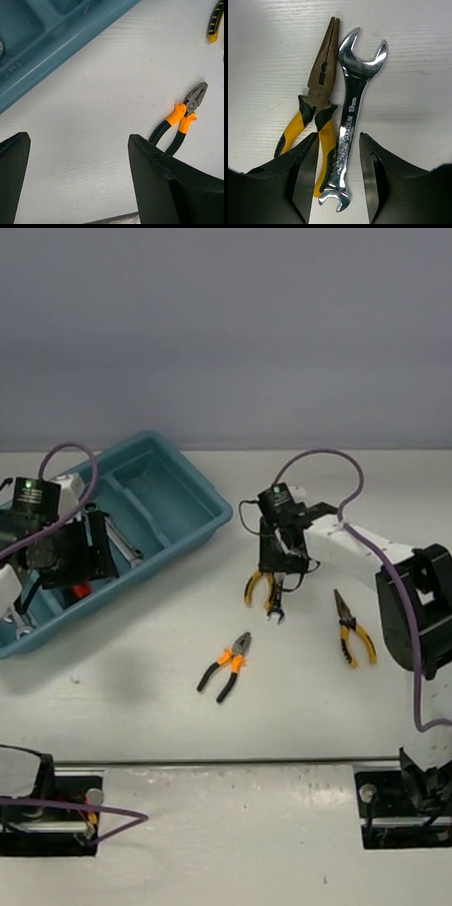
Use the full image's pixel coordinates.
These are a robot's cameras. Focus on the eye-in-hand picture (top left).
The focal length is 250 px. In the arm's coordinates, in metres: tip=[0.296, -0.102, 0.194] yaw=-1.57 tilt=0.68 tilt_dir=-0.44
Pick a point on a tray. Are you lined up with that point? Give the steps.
Tray: pixel (77, 25)
Spot straight below the gripper: (38, 86)
Error right in the image ≈ 0.025 m
Error up in the image ≈ 0.070 m
Image right, in the arm's axes = (cos(yaw), sin(yaw)) = (cos(-1.57), sin(-1.57)) = (0.001, -1.000)
Image up, in the arm's axes = (-sin(yaw), cos(yaw)) = (1.000, 0.001)
Move = error right · image right + error up · image up = 0.025 · (0.001, -1.000) + 0.070 · (1.000, 0.001) = (0.070, -0.025) m
Target = tip + move = (0.296, -0.102) + (0.070, -0.025) = (0.366, -0.127) m
Distance to move = √(0.070² + (-0.025)²) = 0.074 m
Lined up (within 0.02 m)? 0.074 ≥ 0.02, so no
